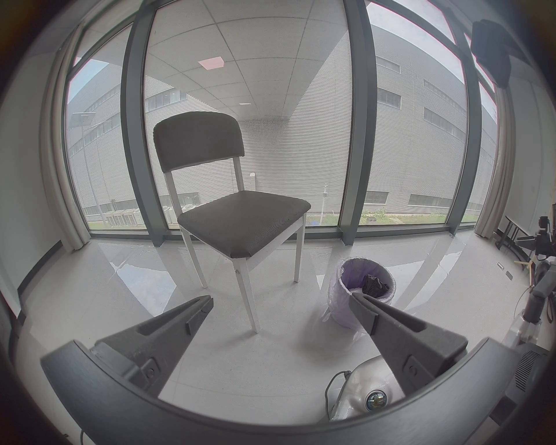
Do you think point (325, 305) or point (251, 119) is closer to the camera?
point (325, 305)

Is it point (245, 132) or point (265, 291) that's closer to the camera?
Going with point (265, 291).

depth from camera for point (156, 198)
About 925 millimetres from the camera.

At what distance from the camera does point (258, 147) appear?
It's about 852 millimetres away.

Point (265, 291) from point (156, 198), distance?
That's roughly 1027 millimetres.

